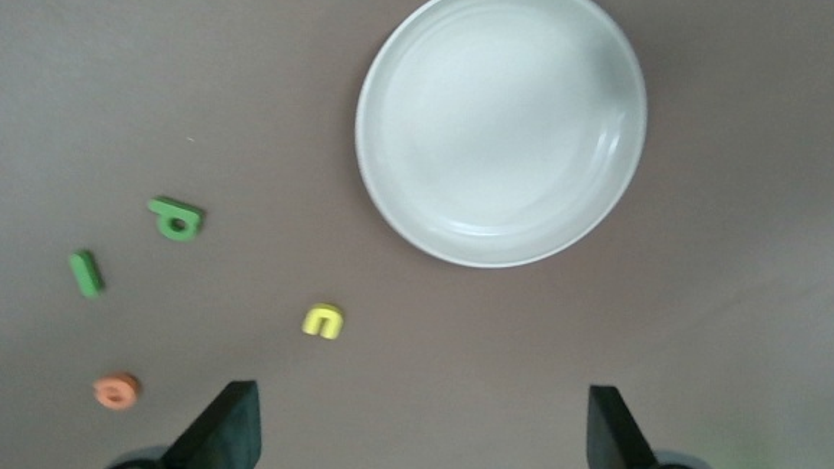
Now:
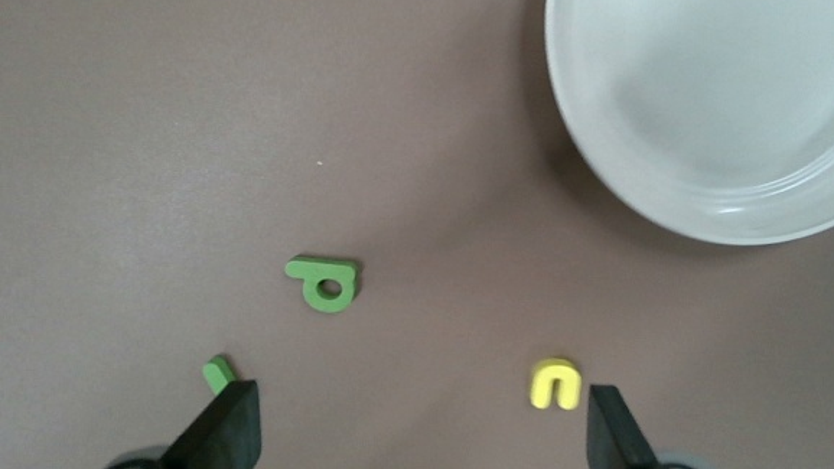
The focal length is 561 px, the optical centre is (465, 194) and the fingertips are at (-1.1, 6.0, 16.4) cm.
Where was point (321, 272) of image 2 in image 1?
[174, 212]
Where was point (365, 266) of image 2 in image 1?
[208, 215]
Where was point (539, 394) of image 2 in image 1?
[310, 325]
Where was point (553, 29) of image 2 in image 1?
[365, 106]
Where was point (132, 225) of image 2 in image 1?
[33, 144]
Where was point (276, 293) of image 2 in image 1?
[136, 218]
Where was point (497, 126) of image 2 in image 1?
[320, 148]
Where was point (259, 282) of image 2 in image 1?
[125, 208]
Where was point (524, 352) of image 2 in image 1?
[307, 296]
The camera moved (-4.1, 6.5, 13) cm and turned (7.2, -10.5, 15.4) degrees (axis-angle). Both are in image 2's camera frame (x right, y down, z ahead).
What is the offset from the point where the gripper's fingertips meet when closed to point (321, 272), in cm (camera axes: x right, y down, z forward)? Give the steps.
Match in image 1: (174, 212)
Lens distortion: small
With the camera's turn undone = (174, 212) rotated by (-7.2, 10.5, -15.4) degrees = (312, 339)
Shift in y = 339 − 272 = 67 px
Pixels from centre = 339 − 194 = 145 px
Depth = (focal length × move down − pixels from centre × move ahead) ÷ shift = (561 × 6.5 − 145 × 13) ÷ 67 = (3646.5 − 1885) ÷ 67 = 1761.5 ÷ 67 = 26.3 cm
Right of the camera = (x − centre x) × depth ÷ focal length = (321 − 465) × 26.3 ÷ 561 = -6.8 cm
Down from the camera = (y − centre y) × depth ÷ focal length = (272 − 194) × 26.3 ÷ 561 = 3.7 cm
Offset = (right, down, depth) − fingertips = (-6.8, 3.7, 26.3) − (-1.1, 6.0, 16.4) = (-5.7, -2.3, 9.9) cm
Between the fingers? no
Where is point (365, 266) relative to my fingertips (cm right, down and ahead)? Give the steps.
Match in image 1: (208, 215)
Lens distortion: small
With the camera's turn undone = (208, 215) rotated by (-7.2, 10.5, -15.4) degrees = (342, 334)
Shift in y = 334 − 266 = 68 px
Pixels from centre = 334 − 194 = 140 px
Depth = (focal length × move down − pixels from centre × move ahead) ÷ shift = (561 × 6.5 − 140 × 13) ÷ 68 = (3646.5 − 1820) ÷ 68 = 1826.5 ÷ 68 = 26.9 cm
Right of the camera = (x − centre x) × depth ÷ focal length = (365 − 465) × 26.9 ÷ 561 = -4.8 cm
Down from the camera = (y − centre y) × depth ÷ focal length = (266 − 194) × 26.9 ÷ 561 = 3.5 cm
Offset = (right, down, depth) − fingertips = (-4.8, 3.5, 26.9) − (-1.1, 6.0, 16.4) = (-3.7, -2.5, 10.5) cm
Between the fingers? no
